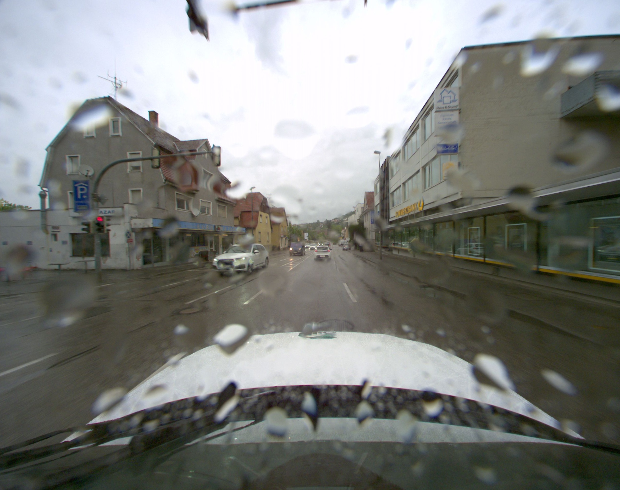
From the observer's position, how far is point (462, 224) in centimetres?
1187

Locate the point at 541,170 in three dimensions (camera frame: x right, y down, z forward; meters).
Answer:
(10.62, -3.35, 10.85)

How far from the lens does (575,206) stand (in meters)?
6.67

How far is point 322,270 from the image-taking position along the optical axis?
1396 centimetres

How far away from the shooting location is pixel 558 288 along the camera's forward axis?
6774 millimetres

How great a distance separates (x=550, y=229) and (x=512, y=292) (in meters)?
2.32

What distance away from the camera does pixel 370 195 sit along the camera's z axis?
156ft

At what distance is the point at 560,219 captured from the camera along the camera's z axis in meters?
6.75

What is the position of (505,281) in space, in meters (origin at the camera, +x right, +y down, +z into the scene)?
(6.86, 1.34, 8.34)

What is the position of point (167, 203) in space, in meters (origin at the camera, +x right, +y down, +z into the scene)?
(-11.65, -3.15, 18.37)

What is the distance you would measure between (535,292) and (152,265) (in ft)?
67.0

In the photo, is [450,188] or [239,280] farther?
[450,188]

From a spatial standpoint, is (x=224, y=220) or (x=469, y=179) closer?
(x=469, y=179)

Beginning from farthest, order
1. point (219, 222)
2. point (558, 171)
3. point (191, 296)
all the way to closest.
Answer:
point (219, 222), point (558, 171), point (191, 296)

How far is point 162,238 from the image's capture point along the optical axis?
1805 centimetres

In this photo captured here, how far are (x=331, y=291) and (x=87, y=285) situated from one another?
10874 mm

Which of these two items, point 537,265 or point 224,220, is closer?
point 537,265

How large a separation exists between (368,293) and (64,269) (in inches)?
799

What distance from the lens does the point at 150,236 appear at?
1643 cm

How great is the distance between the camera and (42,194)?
603 inches

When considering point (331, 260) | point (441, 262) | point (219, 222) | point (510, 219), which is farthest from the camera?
point (219, 222)

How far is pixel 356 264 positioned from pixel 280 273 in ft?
24.0

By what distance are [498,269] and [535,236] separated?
1684 mm
